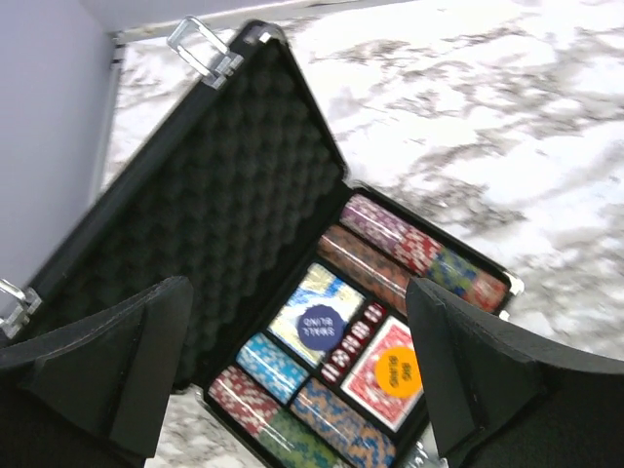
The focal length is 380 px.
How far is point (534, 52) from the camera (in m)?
0.475
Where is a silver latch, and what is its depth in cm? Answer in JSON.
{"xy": [226, 62], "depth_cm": 24.6}
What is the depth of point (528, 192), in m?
0.430
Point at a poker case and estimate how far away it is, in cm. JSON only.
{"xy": [226, 202], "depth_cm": 32.2}
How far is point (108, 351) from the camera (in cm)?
8.8
